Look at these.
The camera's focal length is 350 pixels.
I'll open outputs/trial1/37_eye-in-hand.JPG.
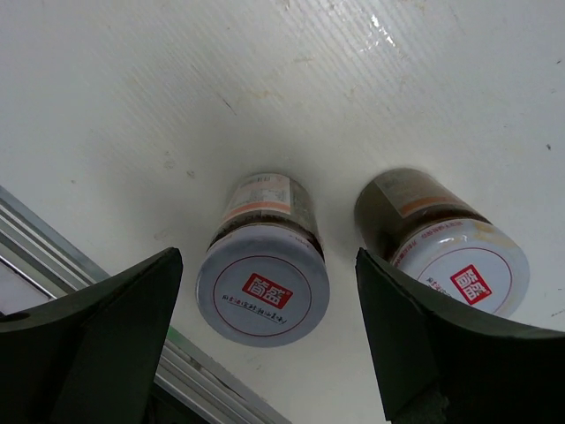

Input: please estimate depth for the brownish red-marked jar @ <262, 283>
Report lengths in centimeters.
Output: 15.2
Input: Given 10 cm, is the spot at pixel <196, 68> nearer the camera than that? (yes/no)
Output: no
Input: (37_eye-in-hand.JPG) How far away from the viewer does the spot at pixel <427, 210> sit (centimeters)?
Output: 16.7
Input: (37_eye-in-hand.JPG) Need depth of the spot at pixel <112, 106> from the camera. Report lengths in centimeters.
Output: 21.3
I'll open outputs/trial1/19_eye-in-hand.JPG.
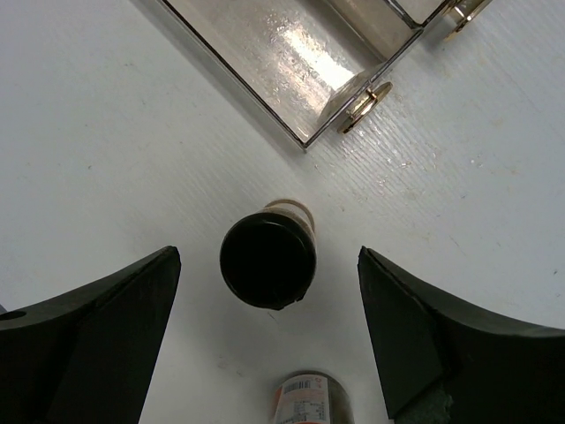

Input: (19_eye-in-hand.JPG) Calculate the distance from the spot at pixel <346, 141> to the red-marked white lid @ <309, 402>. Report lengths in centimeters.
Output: 17.2
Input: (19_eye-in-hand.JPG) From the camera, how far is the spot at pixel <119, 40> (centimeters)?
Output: 23.8
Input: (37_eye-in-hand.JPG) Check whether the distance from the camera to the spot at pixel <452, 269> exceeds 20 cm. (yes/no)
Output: no
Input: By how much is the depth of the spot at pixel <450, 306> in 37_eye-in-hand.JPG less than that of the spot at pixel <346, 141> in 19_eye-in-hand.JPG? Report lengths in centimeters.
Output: 14.9
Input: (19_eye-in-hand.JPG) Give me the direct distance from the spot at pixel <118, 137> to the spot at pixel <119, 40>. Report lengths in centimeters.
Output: 6.7
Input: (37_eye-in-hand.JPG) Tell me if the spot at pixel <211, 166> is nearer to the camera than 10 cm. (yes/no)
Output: no
